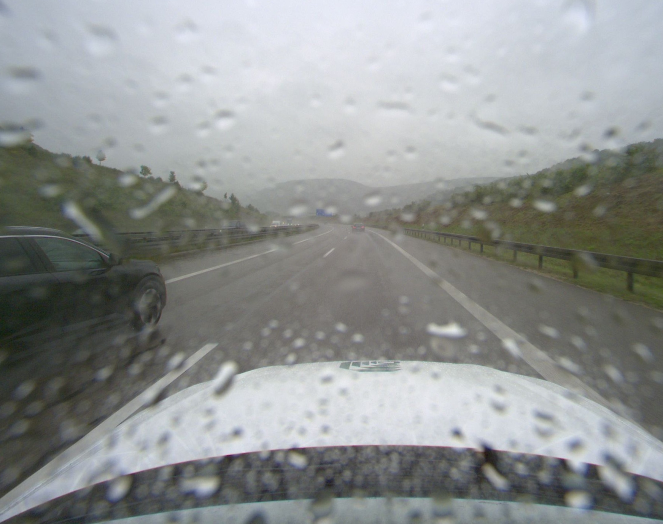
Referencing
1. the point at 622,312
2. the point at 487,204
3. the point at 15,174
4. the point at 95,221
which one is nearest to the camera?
the point at 622,312

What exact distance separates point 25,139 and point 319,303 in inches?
3420

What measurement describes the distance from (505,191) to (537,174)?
5502 mm

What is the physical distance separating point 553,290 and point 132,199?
227 ft

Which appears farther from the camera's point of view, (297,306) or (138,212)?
(138,212)

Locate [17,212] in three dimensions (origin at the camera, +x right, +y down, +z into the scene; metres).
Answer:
(-31.74, -5.15, 40.59)

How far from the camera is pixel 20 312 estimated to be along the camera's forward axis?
12.1 feet

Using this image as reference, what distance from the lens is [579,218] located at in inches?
683

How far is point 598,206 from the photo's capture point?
17.3m

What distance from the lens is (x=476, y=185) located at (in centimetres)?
4489

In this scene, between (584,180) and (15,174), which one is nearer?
(584,180)

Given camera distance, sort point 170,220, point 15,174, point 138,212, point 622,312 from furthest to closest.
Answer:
point 170,220 > point 138,212 > point 15,174 > point 622,312

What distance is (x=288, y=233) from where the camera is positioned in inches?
2039

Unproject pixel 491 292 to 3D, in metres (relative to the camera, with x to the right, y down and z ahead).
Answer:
(3.40, 0.63, 7.60)

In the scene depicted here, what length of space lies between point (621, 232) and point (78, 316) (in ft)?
54.5

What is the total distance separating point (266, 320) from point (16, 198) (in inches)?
2088

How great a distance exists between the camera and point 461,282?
888 cm

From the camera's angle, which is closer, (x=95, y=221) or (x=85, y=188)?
(x=95, y=221)

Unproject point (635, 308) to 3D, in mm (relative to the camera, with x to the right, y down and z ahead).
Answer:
(5128, 774, 5865)

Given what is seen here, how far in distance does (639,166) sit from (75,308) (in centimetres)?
2408

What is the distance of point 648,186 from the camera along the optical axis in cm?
1558

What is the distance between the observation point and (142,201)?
65.1m

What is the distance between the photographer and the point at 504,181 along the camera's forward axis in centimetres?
3518
